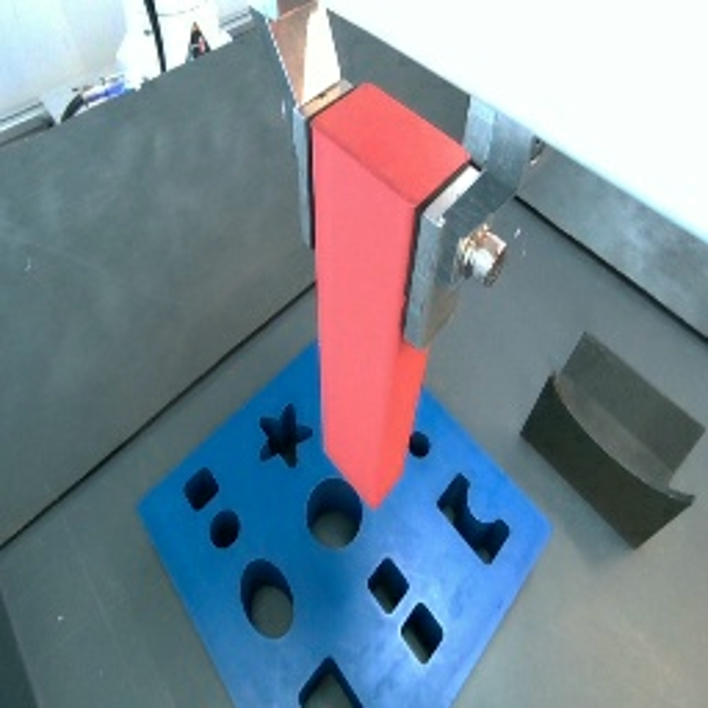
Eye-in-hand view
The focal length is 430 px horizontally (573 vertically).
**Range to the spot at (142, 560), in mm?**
365 millimetres

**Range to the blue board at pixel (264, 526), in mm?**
330 millimetres

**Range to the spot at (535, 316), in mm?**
503 millimetres

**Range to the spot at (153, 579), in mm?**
358 millimetres

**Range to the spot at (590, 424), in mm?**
429 millimetres

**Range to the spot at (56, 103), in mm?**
667 millimetres

